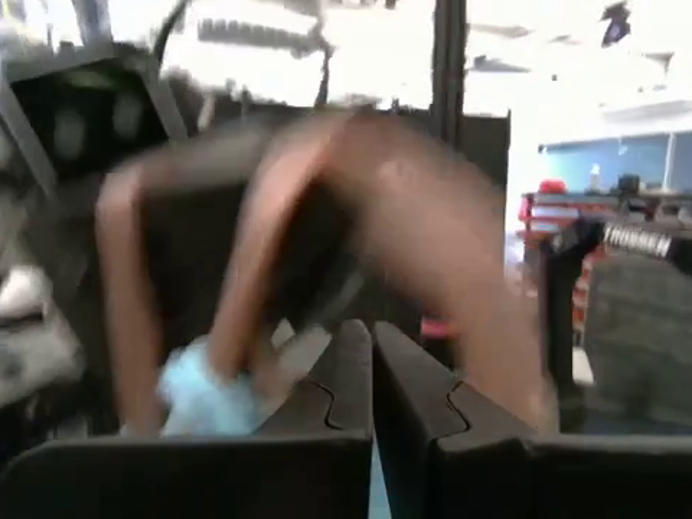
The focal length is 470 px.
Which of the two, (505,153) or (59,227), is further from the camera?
(505,153)

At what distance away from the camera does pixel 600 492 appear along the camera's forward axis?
0.119 feet

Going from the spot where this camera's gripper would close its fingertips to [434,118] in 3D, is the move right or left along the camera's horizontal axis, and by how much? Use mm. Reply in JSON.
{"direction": "right", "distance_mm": 105}

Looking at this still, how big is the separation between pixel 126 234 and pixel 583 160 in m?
4.34

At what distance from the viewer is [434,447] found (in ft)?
0.20

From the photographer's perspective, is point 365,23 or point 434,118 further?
point 365,23

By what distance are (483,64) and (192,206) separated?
428.0cm

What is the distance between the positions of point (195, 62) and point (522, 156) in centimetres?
272.7

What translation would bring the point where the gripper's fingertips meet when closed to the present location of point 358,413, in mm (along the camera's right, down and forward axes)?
(-5, 1, -46)

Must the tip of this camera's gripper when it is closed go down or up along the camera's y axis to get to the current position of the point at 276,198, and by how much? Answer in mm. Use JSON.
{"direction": "up", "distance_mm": 30}

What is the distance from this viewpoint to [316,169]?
0.07m

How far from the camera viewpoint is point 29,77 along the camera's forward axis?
129 mm

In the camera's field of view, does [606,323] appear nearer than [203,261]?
No

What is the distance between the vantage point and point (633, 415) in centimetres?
173.4

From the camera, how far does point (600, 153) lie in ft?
12.55

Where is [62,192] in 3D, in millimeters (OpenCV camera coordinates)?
(-83, -20, 133)

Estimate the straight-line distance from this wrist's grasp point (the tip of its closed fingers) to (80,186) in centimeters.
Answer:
9.9

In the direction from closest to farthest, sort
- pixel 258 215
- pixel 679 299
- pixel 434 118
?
1. pixel 258 215
2. pixel 434 118
3. pixel 679 299

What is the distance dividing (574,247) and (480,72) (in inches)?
144.96

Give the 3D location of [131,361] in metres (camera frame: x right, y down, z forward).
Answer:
(-0.050, 0.024, 0.107)

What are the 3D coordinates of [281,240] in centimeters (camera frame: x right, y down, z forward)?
(-1.1, -0.3, 7.7)

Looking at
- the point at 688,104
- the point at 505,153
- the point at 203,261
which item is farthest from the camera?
the point at 688,104

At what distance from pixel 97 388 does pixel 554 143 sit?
439.3 cm

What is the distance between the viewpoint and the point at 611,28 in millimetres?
3796

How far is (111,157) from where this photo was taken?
141 millimetres

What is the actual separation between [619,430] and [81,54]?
1909 mm

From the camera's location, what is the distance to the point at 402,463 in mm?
76
